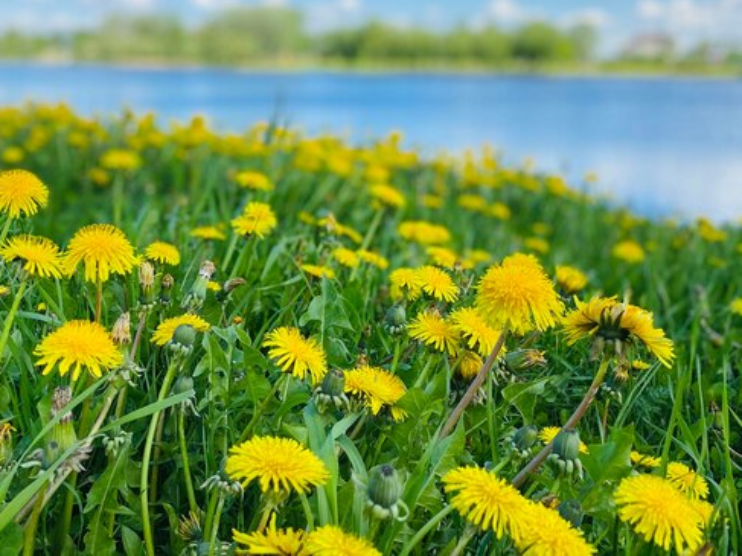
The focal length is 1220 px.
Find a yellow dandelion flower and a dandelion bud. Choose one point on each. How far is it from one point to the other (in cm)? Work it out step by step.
Yellow dandelion flower: pixel (617, 326), depth ≈ 55.4 cm
Dandelion bud: pixel (61, 425), depth ≈ 52.7 cm
Offset in the image plane ≈ 25.1 cm
Depth offset = 55.4 − 52.7 = 2.7 cm
Distance = √(offset in the image plane² + depth offset²) = √(25.1² + 2.7²) = 25.2 cm
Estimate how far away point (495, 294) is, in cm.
56.0
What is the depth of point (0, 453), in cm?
53.3
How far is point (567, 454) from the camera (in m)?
0.545
